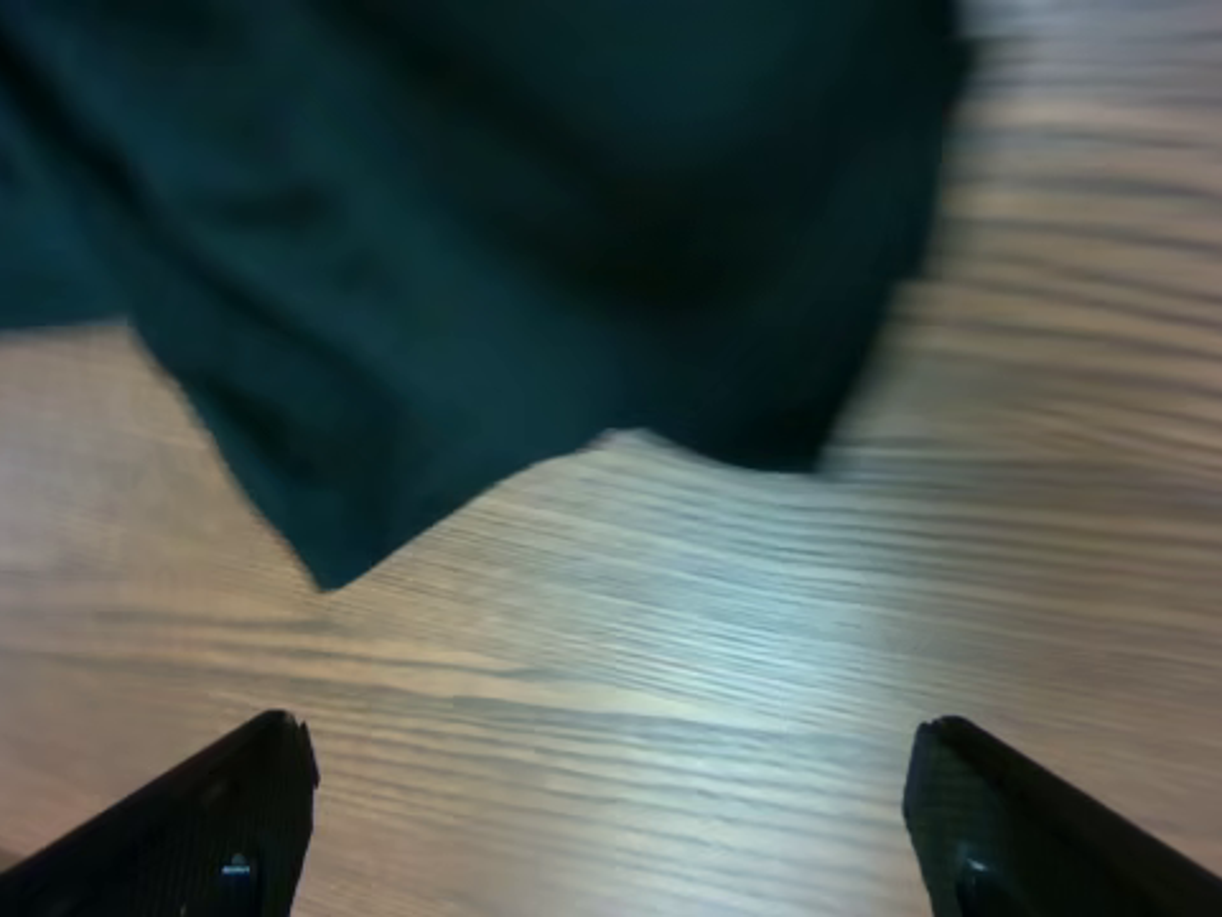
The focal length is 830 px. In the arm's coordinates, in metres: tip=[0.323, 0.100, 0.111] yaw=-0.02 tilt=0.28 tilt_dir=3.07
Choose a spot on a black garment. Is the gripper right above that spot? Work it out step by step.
Black garment: at (472, 230)
Where the gripper would land: (745, 410)
Offset right in the picture ~ -0.069 m
Offset up in the picture ~ 0.040 m
Picture right, in the arm's axes = (cos(yaw), sin(yaw)) = (cos(-0.02), sin(-0.02)) = (1.000, -0.020)
Picture up, in the arm's axes = (-sin(yaw), cos(yaw)) = (0.020, 1.000)
Move = offset right * picture right + offset up * picture up = -0.069 * (1.000, -0.020) + 0.040 * (0.020, 1.000) = (-0.068, 0.041) m
Goal = tip + move = (0.323, 0.100) + (-0.068, 0.041) = (0.255, 0.141) m
Distance to move = sqrt((-0.068)**2 + 0.041**2) = 0.079 m
Lined up (within 0.02 m)? 0.079 >= 0.02, so no
